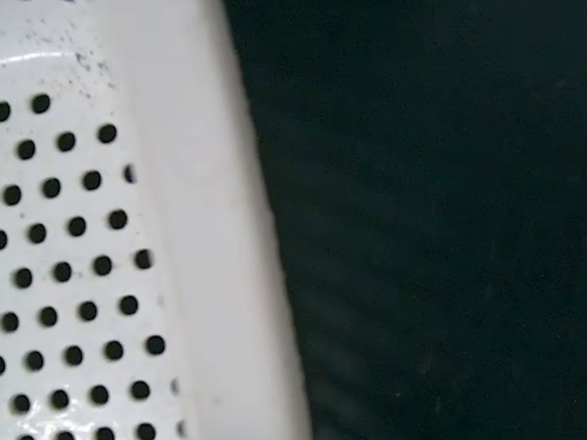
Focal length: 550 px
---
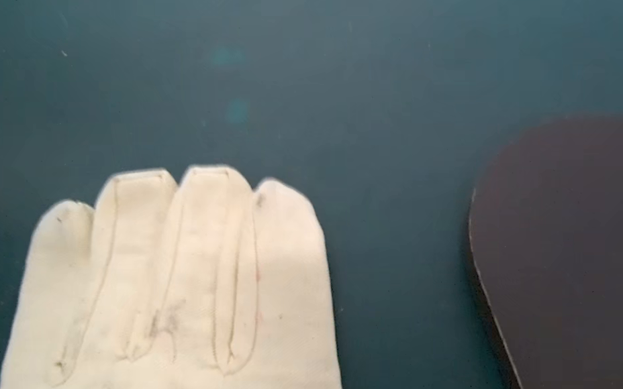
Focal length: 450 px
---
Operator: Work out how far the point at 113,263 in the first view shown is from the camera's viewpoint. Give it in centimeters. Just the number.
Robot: 14
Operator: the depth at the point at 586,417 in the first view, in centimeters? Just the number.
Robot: 13
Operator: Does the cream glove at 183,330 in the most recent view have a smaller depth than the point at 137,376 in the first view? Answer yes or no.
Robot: no
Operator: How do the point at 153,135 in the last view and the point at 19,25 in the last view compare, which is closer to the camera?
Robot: point at 153,135 in the last view
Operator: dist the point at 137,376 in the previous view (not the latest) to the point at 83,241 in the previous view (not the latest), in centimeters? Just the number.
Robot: 4
